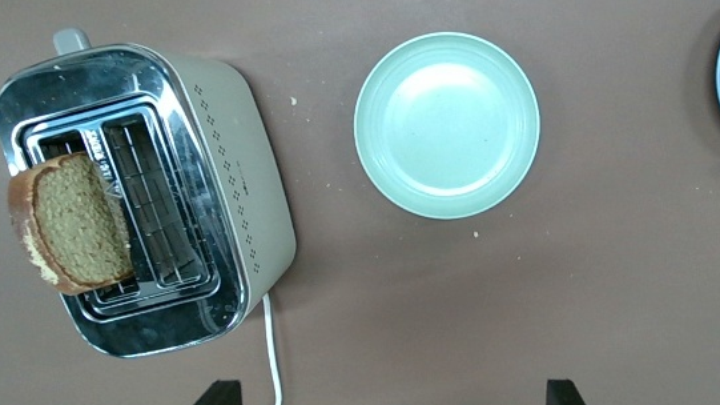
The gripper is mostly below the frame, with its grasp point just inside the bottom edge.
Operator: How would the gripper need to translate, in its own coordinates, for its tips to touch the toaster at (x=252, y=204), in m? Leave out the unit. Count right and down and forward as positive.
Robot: [-0.151, -0.028, 0.307]
